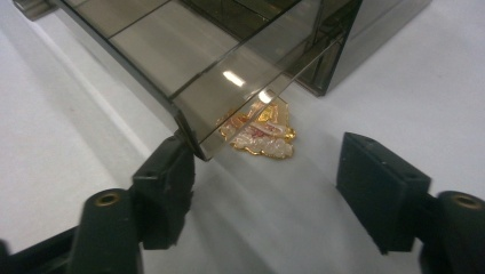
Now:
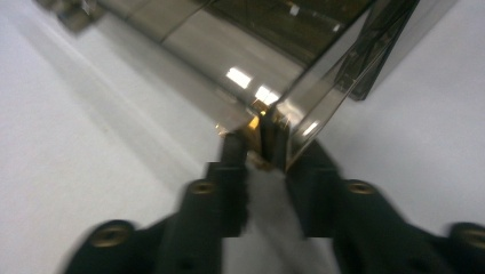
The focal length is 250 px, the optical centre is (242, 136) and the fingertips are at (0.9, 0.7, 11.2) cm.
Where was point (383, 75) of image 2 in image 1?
[341, 76]
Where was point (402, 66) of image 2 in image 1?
[360, 70]
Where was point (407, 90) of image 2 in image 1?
[364, 91]
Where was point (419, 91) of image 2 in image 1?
[375, 92]
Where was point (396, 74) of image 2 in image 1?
[354, 77]
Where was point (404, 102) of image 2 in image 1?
[360, 100]
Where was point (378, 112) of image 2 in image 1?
[336, 108]
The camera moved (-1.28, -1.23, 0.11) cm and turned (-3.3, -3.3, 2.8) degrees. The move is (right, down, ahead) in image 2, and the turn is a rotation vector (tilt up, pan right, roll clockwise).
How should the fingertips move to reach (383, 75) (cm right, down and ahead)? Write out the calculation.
In image 1: (341, 76)
Lens distortion: small
Without the rotation = (341, 76) rotated by (3.3, 3.3, -2.8) degrees = (356, 53)
Disparity in x = 356 − 383 = -27 px
Pixels from centre = 356 − 242 = 114 px
Depth = (focal length × move right − pixels from centre × move ahead) ÷ disparity = (250 × (-1.28) − 114 × 0.11) ÷ (-27) = (-320 − 12.54) ÷ (-27) = -332.54 ÷ (-27) = 12.3 cm
Right of the camera = (x − centre x) × depth ÷ focal length = (383 − 242) × 12.3 ÷ 250 = 6.9 cm
Down from the camera = (y − centre y) × depth ÷ focal length = (75 − 136) × 12.3 ÷ 250 = -3.0 cm
From the fingertips = (right, down, depth) − fingertips = (6.9, -3.0, 12.3) − (0.9, 0.7, 11.2) = (6.0, -3.7, 1.1) cm
Would closing now pinch that exact spot? no
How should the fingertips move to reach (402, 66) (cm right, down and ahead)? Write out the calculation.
In image 1: (360, 70)
Lens distortion: small
Without the rotation = (360, 70) rotated by (3.3, 3.3, -2.8) degrees = (377, 46)
Disparity in x = 377 − 402 = -25 px
Pixels from centre = 377 − 242 = 135 px
Depth = (focal length × move right − pixels from centre × move ahead) ÷ disparity = (250 × (-1.28) − 135 × 0.11) ÷ (-25) = (-320 − 14.85) ÷ (-25) = -334.85 ÷ (-25) = 13.4 cm
Right of the camera = (x − centre x) × depth ÷ focal length = (402 − 242) × 13.4 ÷ 250 = 8.6 cm
Down from the camera = (y − centre y) × depth ÷ focal length = (66 − 136) × 13.4 ÷ 250 = -3.8 cm
From the fingertips = (right, down, depth) − fingertips = (8.6, -3.8, 13.4) − (0.9, 0.7, 11.2) = (7.7, -4.5, 2.2) cm
Would closing now pinch that exact spot? no
